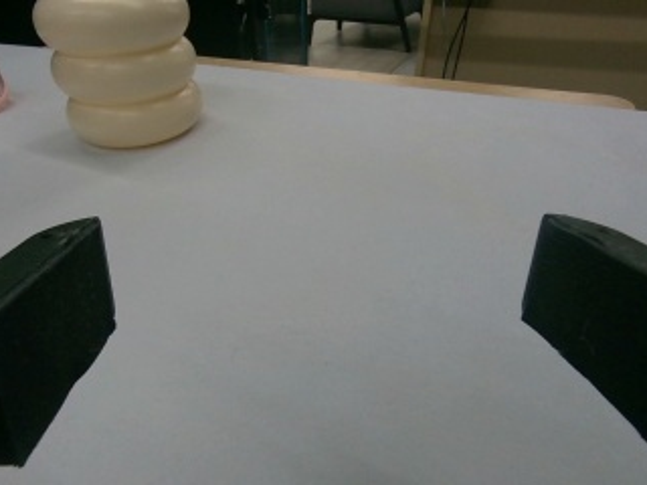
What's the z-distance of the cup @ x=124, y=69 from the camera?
Roughly 27.9 centimetres

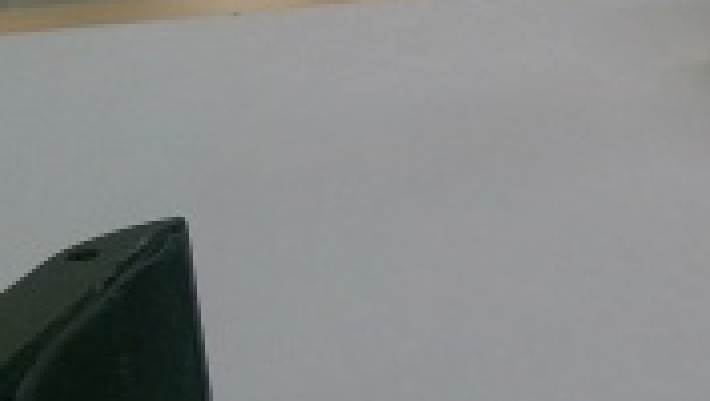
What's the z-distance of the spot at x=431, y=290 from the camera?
Roughly 24.7 centimetres

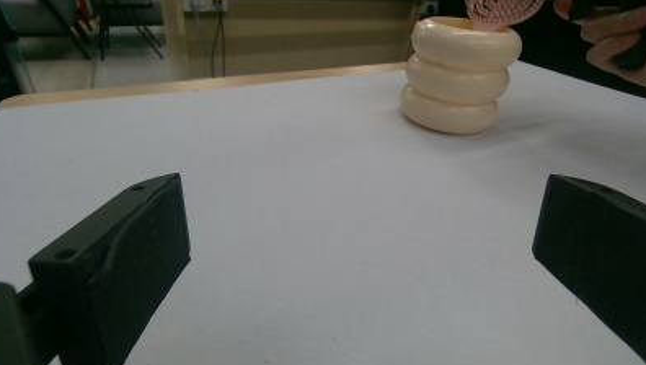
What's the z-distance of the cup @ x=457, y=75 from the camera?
Roughly 33.0 centimetres

